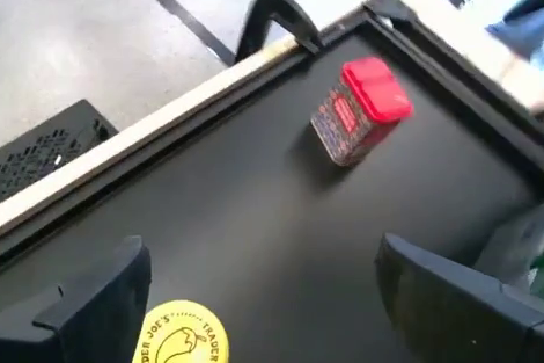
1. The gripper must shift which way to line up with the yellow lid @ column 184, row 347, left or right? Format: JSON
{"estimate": "left"}
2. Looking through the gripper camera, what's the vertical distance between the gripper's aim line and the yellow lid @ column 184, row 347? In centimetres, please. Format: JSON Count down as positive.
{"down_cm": 7.3}
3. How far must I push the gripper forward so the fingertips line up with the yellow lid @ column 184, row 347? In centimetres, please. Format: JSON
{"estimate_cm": 4.3}
